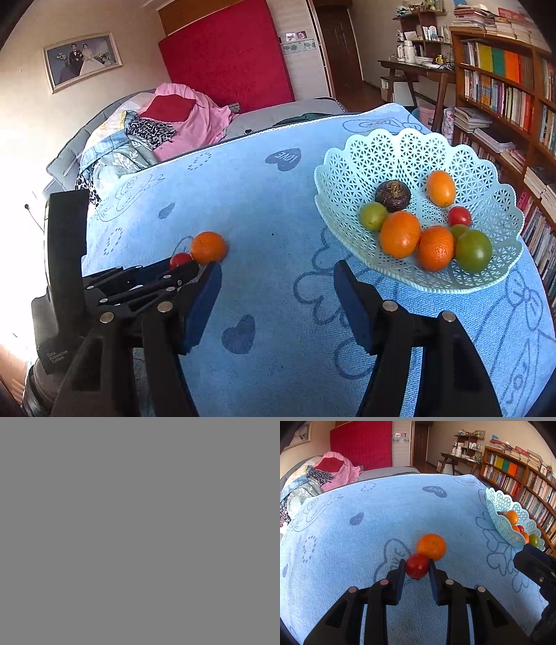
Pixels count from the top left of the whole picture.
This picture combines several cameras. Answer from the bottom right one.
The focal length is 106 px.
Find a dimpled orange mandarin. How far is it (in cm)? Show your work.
Position in the image: (431, 546)
Opposite edges: (418, 540), (445, 552)
Span in pixels = sqrt((445 - 418)^2 + (552 - 540)^2) = 30 px
Real span ≈ 3.9 cm
Distance = focal length * real span / span in pixels = 106 * 3.9 / 30 = 13.8 cm
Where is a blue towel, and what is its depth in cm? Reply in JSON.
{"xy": [383, 517], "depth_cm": 19.3}
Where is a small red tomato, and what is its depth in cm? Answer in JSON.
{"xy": [417, 566], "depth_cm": 10.8}
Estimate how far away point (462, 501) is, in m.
0.25
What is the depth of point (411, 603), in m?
0.11
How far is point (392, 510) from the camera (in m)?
0.21
